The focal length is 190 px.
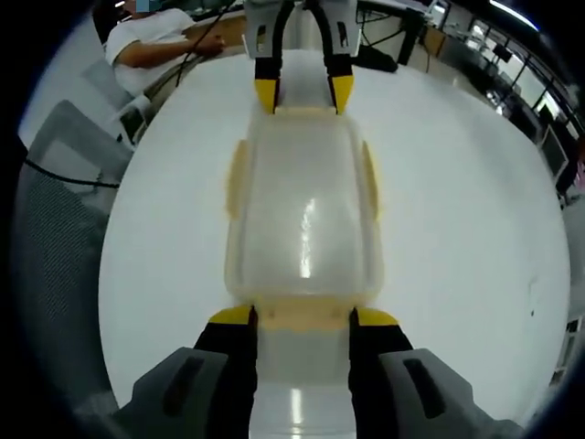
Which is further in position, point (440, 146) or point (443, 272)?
point (440, 146)

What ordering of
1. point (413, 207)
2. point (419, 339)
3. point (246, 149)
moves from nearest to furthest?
point (419, 339)
point (413, 207)
point (246, 149)

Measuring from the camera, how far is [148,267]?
0.421ft

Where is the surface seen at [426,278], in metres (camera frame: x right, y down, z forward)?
(0.100, 0.045, 0.126)

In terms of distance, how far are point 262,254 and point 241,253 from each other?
16 mm

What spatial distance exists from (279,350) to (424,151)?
0.230 metres

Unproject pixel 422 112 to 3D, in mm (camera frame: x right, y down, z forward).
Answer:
(169, -151, 196)

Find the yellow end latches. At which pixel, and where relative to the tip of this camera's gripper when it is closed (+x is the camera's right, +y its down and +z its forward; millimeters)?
(301, 313), offset (-11, 5, -9)

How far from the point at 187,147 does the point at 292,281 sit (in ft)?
0.564

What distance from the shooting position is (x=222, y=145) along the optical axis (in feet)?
0.556

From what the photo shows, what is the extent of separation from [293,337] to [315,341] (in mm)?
15

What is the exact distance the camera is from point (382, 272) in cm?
12.9

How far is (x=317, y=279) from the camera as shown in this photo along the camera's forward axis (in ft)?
0.426

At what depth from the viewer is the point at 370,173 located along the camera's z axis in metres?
0.158

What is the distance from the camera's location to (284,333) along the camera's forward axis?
0.116 meters

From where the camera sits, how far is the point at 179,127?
186mm

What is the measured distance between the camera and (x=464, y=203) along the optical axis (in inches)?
5.86

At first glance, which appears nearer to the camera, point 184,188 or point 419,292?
point 419,292
